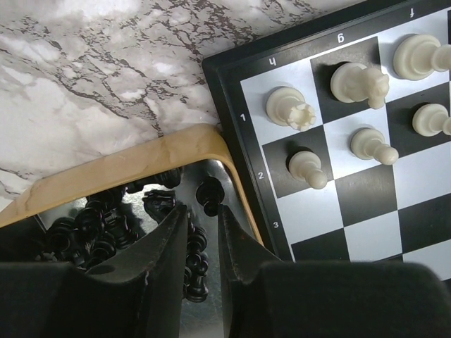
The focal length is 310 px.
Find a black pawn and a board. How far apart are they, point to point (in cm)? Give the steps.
Black pawn: pixel (211, 191), depth ≈ 16.7 cm
Board: pixel (420, 210), depth ≈ 17.2 cm
Difference in the image plane ≈ 11.9 cm
Depth difference = 17.2 - 16.7 = 0.5 cm
Straight-line distance = √(difference in the image plane² + depth difference²) = √(11.9² + 0.5²) = 11.9 cm
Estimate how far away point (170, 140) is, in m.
0.149
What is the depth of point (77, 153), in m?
0.162
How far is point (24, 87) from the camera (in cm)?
14.8
